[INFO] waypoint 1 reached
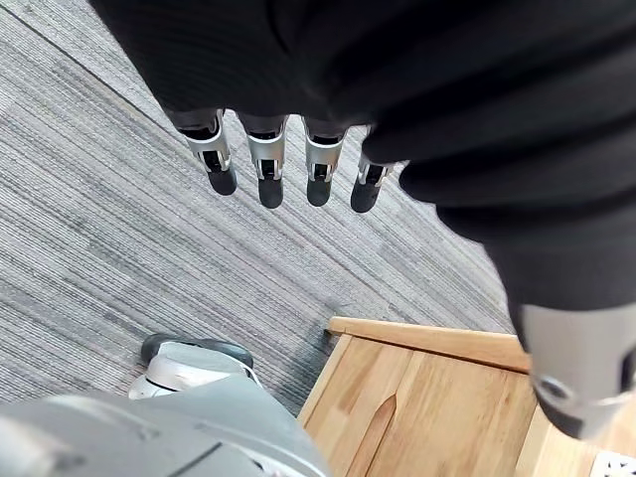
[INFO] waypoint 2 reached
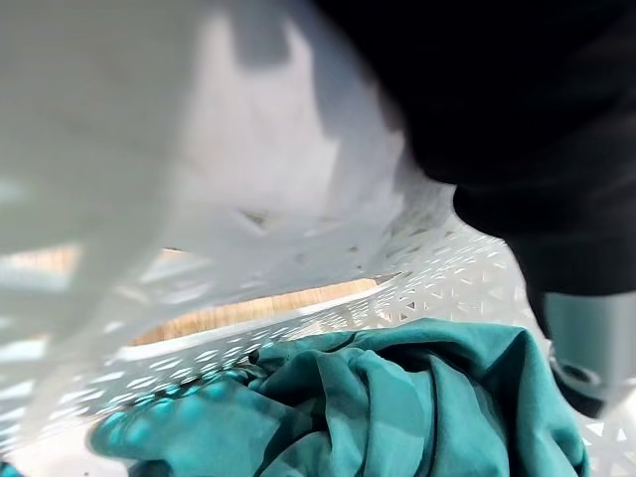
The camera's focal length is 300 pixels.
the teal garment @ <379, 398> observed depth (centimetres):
11.0
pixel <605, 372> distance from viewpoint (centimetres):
7.7
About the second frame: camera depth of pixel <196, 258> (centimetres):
6.1
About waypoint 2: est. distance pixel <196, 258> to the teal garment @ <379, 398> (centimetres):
8.6
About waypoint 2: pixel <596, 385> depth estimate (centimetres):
8.1
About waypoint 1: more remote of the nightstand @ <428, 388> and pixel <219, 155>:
nightstand @ <428, 388>
